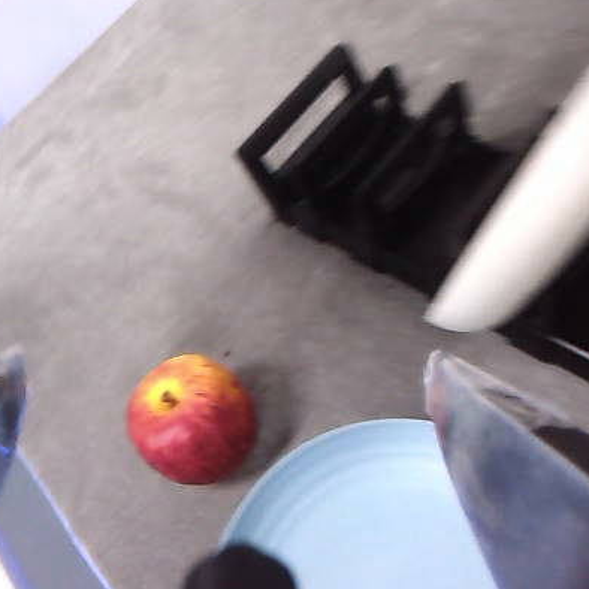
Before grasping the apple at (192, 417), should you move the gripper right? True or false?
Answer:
False.
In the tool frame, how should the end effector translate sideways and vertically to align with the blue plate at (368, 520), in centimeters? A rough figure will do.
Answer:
7 cm to the right / 20 cm down.
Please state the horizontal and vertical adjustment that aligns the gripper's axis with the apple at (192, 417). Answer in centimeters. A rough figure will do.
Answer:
2 cm to the left / 16 cm down.
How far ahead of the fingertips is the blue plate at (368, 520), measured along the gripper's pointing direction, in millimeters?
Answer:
165 mm.
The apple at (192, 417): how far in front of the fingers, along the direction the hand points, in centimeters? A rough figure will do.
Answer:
20 cm.
